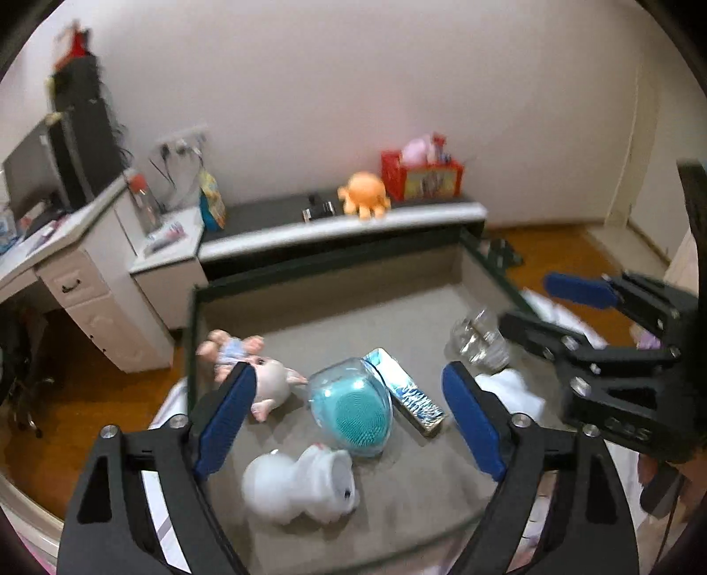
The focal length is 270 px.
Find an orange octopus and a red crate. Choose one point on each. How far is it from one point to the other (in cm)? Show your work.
Orange octopus: at (364, 201), depth ≈ 96.6 cm
Red crate: at (422, 174), depth ≈ 102.6 cm
Offset across the image ≈ 28.9 cm
Depth offset = 102.6 - 96.6 = 6.0 cm
Straight-line distance = √(offset across the image² + depth offset²) = √(28.9² + 6.0²) = 29.5 cm
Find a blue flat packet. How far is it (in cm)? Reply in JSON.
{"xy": [409, 394], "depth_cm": 18.9}
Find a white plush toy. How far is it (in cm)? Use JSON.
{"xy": [305, 482], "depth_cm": 11.7}
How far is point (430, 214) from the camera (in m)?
1.009
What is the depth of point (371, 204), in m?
0.977
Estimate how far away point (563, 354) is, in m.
0.094
